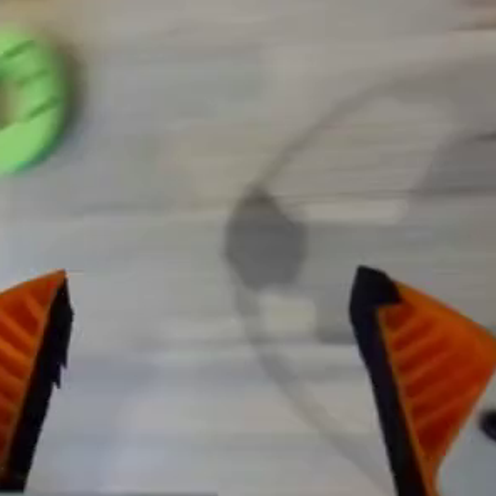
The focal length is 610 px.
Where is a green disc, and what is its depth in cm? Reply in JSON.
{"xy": [2, 57], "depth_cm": 38.4}
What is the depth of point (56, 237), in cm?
41.5
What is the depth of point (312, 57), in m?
0.360
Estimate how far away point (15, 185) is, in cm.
41.6
